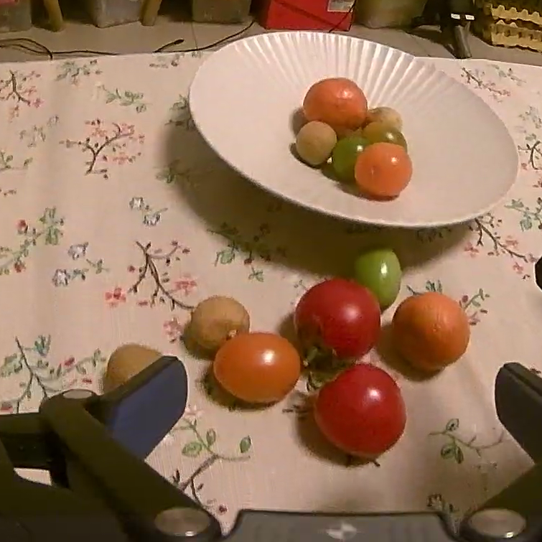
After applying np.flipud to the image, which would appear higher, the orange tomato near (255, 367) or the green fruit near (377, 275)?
the orange tomato
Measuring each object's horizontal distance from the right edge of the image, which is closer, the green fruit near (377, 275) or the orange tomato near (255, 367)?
the green fruit
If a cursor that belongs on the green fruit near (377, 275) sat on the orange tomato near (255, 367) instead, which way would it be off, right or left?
left
